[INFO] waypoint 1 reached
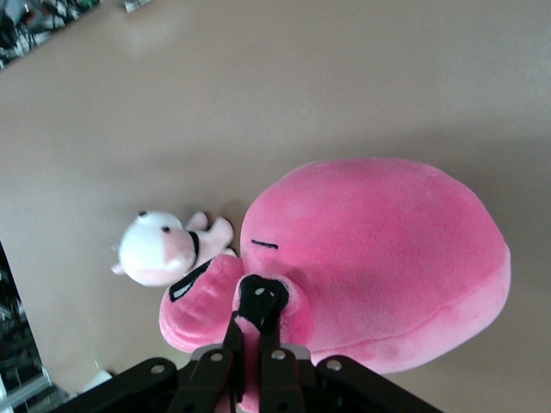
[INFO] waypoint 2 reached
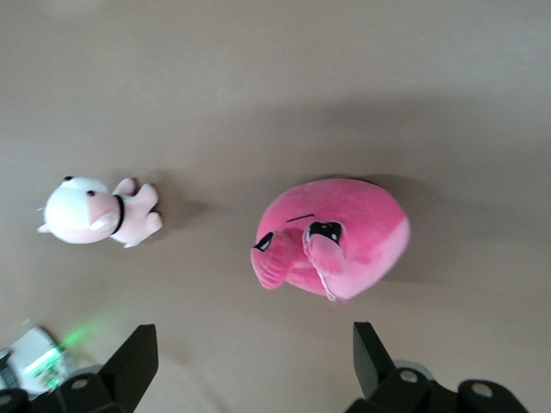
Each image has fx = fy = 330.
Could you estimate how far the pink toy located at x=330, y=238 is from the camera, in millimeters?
309 millimetres.
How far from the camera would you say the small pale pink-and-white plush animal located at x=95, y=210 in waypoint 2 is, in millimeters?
It's 523 millimetres away.
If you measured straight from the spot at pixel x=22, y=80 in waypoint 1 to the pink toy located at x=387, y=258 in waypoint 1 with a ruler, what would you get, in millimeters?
Roughly 1091 millimetres in a straight line.
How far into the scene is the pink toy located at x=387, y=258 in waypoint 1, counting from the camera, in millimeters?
I'd estimate 182 millimetres.
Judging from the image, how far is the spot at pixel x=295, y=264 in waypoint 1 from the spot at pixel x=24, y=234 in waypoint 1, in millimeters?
Close to 1354 millimetres.
